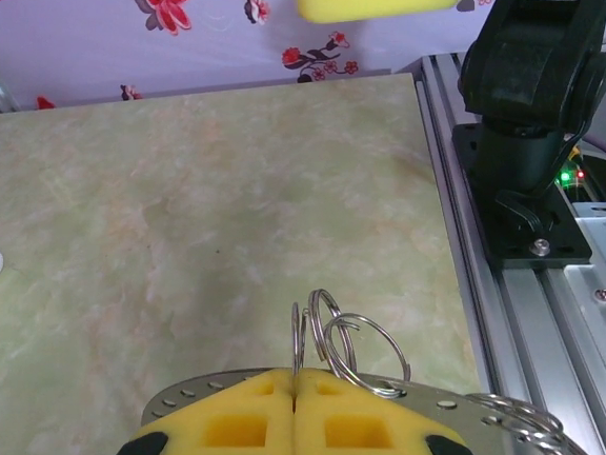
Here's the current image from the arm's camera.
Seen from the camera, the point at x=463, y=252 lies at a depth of 337 mm.
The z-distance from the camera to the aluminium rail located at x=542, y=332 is 272 mm.
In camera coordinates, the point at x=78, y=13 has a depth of 625 mm.
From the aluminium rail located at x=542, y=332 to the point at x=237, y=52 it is 565 mm.
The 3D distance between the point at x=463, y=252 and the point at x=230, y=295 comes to 191 mm.
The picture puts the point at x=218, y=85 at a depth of 682 mm.
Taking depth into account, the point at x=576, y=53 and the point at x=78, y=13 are 668 mm apart.
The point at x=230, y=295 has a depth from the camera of 327 mm.
